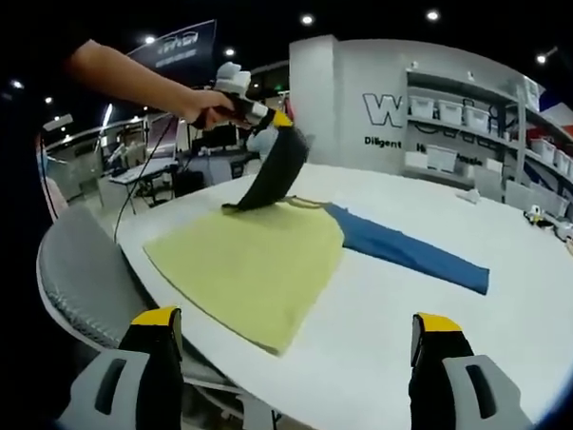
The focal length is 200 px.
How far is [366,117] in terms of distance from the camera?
2.388m

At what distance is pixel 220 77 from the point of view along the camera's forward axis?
32.0 centimetres

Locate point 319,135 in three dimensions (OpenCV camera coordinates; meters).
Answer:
(0.451, -1.095, 2.597)

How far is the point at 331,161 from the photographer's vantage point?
8.683 feet

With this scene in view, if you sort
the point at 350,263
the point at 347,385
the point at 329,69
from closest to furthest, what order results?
the point at 347,385 < the point at 350,263 < the point at 329,69

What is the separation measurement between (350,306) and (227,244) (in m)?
0.254

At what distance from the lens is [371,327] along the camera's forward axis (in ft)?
0.635

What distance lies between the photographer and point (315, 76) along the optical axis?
2320mm

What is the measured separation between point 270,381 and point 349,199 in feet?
1.887

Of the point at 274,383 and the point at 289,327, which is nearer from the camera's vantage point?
the point at 274,383

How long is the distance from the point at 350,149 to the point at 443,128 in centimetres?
139.5

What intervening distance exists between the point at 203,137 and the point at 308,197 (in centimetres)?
268.4

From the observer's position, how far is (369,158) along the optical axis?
100.85 inches

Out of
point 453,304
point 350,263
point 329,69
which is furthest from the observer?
point 329,69

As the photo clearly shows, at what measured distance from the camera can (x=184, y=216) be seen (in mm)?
531

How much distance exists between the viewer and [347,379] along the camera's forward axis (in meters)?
0.138

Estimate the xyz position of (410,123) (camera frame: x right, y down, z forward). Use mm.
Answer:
(1610, -1220, 2069)

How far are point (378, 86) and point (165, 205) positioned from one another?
282.4cm

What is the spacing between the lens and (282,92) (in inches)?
133.20

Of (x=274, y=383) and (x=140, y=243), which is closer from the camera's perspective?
(x=274, y=383)

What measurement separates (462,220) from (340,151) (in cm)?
249.7

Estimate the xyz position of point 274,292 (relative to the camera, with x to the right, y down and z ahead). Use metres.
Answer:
(-0.017, 0.105, 0.260)

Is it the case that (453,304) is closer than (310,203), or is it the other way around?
(453,304)
